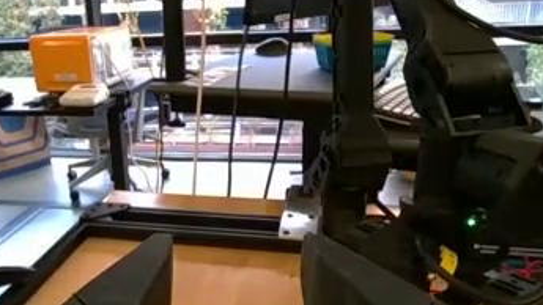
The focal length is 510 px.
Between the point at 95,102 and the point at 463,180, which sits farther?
the point at 95,102

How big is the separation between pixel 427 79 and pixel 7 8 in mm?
3597

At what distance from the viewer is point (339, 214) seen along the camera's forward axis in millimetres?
675

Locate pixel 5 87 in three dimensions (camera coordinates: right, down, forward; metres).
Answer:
(-1.236, -0.307, 2.222)

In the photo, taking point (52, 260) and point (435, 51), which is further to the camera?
point (52, 260)

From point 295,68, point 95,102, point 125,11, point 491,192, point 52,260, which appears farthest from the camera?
point 125,11

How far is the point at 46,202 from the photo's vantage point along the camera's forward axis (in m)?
2.895

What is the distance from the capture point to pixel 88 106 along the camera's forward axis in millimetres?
1896

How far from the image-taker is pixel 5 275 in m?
0.550

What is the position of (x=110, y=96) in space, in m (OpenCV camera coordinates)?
(-0.682, -0.237, 2.094)

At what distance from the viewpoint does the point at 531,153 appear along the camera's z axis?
392mm

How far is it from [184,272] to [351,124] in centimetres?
27.2

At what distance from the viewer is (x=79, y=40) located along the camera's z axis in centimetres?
203.5

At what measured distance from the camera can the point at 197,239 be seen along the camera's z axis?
2.282 ft

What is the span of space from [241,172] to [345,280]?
259.6cm

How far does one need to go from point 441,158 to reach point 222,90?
2.077ft

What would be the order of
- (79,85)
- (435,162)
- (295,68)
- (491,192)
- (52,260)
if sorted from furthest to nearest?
(79,85) → (295,68) → (52,260) → (435,162) → (491,192)

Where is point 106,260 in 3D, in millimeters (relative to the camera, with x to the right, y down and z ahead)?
(-220, 143, 649)

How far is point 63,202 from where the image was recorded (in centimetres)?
289.7

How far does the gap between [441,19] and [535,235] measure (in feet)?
0.626

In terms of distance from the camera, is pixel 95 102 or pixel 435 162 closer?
pixel 435 162

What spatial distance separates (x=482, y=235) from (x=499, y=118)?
9.5 centimetres

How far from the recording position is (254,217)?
2.459 ft
